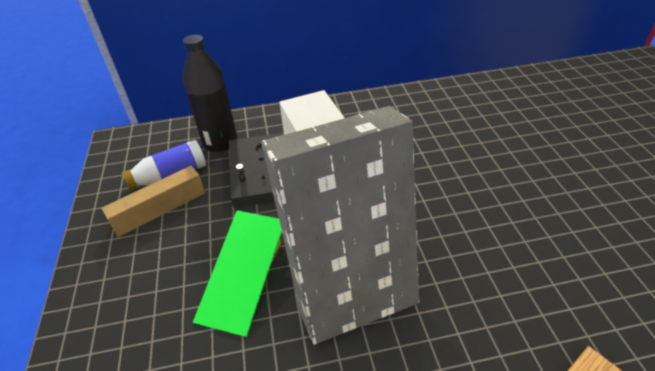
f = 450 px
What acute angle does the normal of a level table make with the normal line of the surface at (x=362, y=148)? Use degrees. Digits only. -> 77
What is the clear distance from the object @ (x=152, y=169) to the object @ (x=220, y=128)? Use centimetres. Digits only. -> 2
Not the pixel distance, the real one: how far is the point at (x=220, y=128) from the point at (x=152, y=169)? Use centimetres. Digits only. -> 13
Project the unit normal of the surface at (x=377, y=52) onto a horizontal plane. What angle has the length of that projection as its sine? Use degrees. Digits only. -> 90
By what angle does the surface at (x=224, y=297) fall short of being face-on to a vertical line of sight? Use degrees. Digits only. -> 17
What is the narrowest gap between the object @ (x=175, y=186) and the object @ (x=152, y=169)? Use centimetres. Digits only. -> 2
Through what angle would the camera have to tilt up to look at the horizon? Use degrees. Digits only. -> 44
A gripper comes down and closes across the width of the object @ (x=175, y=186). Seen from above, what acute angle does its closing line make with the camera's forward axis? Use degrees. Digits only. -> 37
